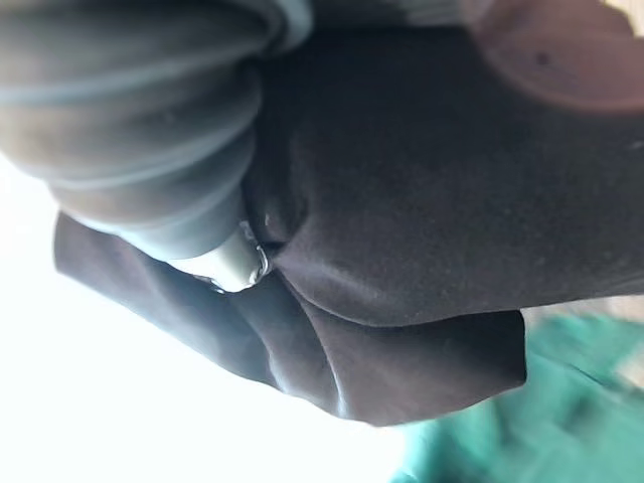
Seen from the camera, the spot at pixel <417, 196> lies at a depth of 81mm.
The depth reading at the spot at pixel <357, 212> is 74mm.
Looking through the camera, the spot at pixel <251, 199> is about 78mm away.
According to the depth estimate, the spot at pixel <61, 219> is 98mm from the camera.
